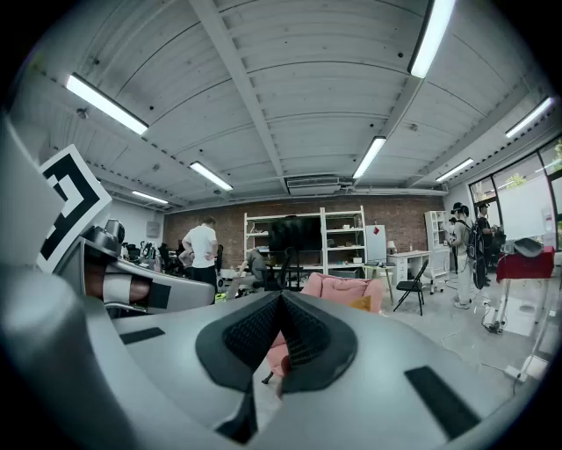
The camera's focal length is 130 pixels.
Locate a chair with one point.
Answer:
339,287
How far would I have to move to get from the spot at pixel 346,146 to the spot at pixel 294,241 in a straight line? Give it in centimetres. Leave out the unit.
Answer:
220
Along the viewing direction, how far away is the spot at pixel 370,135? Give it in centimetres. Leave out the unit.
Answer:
175
